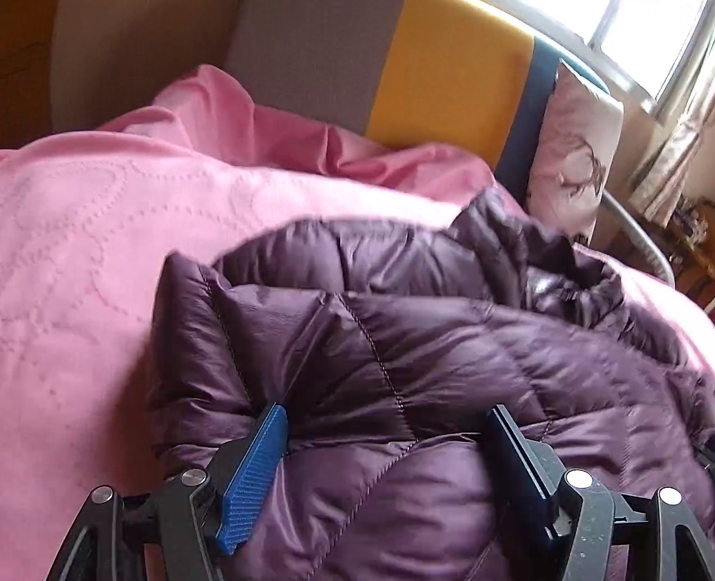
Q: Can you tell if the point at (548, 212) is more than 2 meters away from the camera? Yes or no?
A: No
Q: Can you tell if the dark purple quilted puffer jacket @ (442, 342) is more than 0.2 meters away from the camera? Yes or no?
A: No
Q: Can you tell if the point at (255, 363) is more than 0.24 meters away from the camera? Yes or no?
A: No
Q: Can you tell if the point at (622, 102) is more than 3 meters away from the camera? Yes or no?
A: No
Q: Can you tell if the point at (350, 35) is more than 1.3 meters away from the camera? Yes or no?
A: No
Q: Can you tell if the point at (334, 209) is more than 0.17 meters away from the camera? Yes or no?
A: Yes
